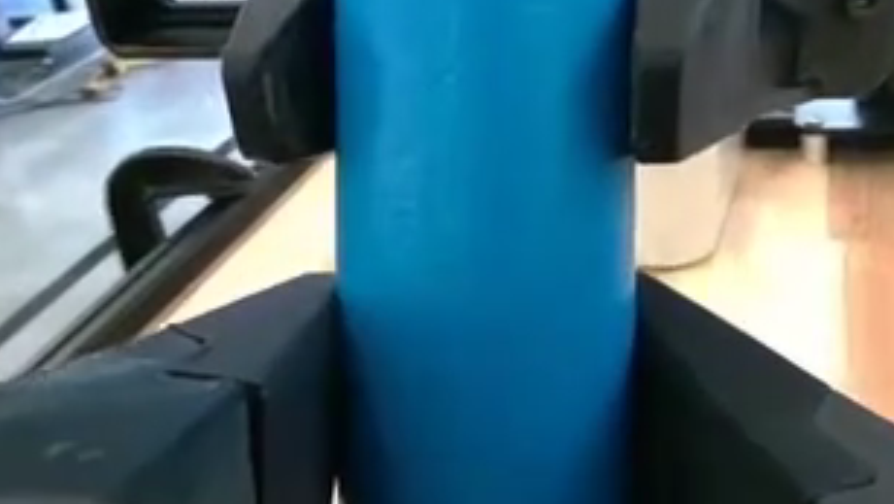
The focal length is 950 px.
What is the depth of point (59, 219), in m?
2.65
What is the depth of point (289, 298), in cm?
9.8
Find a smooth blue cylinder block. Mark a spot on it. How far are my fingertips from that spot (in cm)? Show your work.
Where the fingertips would meet: pixel (467, 323), depth: about 11.0 cm
Smooth blue cylinder block: pixel (479, 266), depth: about 8.6 cm
Forward = object depth - fingertip depth = 8.6 - 11.0 = -2.4 cm
Right of the fingertips: about -0.1 cm
Down from the fingertips: about -0.9 cm
Distance = sqrt(forward^2 + right^2 + down^2) = sqrt((-2.4)^2 + (-0.1)^2 + (-0.9)^2) = 2.6 cm
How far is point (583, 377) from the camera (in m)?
0.09
